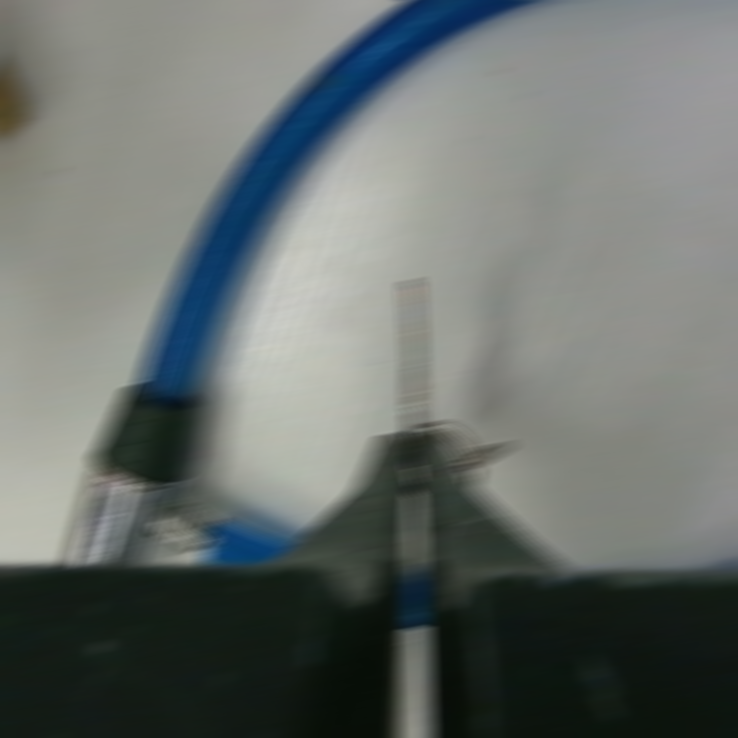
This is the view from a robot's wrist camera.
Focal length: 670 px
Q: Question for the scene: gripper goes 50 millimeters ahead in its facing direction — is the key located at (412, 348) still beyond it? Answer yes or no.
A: No
